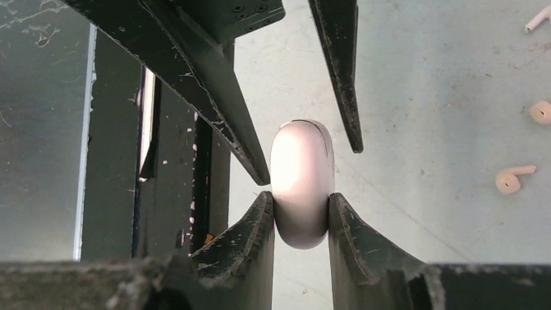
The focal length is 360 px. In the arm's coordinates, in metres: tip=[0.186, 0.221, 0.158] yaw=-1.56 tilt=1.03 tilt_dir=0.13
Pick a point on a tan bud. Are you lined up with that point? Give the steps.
Tan bud: pixel (549, 109)
Where the gripper would land, going straight down: (301, 199)
Offset right in the image ≈ 0.158 m
Offset up in the image ≈ 0.065 m
Image right, in the arm's axes = (cos(yaw), sin(yaw)) = (cos(-1.56), sin(-1.56)) = (0.011, -1.000)
Image up, in the arm's axes = (-sin(yaw), cos(yaw)) = (1.000, 0.011)
Move = offset right · image right + offset up · image up = 0.158 · (0.011, -1.000) + 0.065 · (1.000, 0.011) = (0.067, -0.157) m
Goal = tip + move = (0.186, 0.221) + (0.067, -0.157) = (0.253, 0.064) m
Length of the move = √(0.067² + (-0.157)²) = 0.171 m
Lined up (within 0.02 m)? 0.171 ≥ 0.02, so no
